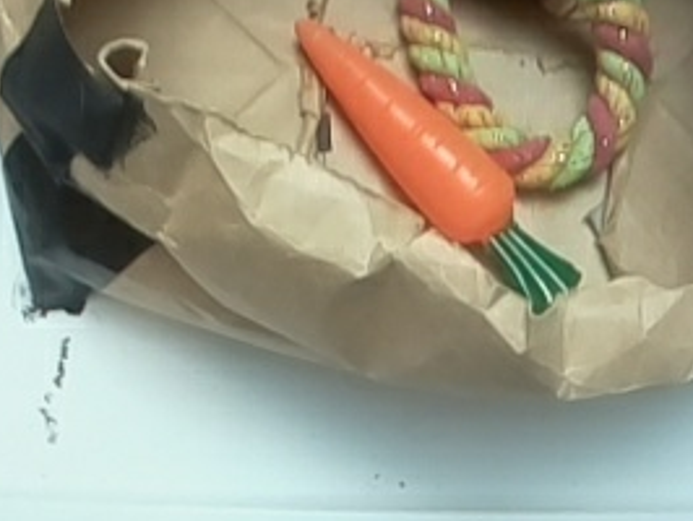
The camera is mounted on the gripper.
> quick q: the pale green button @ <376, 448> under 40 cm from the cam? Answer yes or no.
I don't see a pale green button.
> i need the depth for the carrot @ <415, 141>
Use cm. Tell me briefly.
Close to 29.0 cm.
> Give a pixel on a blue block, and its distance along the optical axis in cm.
I'd need a view that shows the blue block, and this one doesn't.
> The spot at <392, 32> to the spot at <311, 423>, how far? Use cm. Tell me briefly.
Estimated: 14.0 cm.
